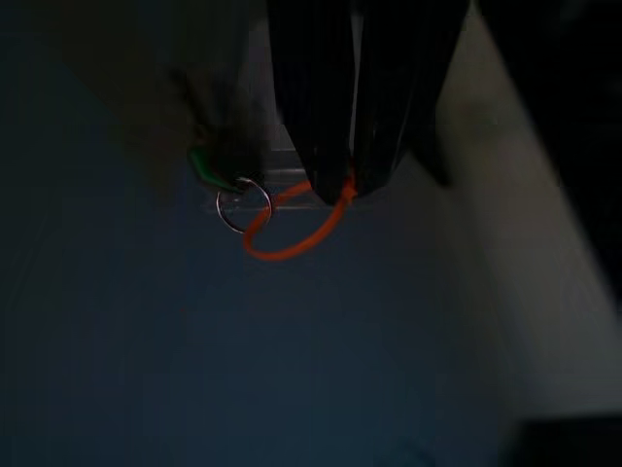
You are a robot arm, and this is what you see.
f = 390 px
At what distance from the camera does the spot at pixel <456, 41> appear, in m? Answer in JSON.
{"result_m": 0.058}

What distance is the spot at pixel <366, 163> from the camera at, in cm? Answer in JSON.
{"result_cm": 7.7}

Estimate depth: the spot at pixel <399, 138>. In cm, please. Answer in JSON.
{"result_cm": 7.1}

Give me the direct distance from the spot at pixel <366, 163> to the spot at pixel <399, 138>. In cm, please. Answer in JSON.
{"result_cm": 0.9}

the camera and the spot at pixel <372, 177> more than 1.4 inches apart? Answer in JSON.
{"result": true}

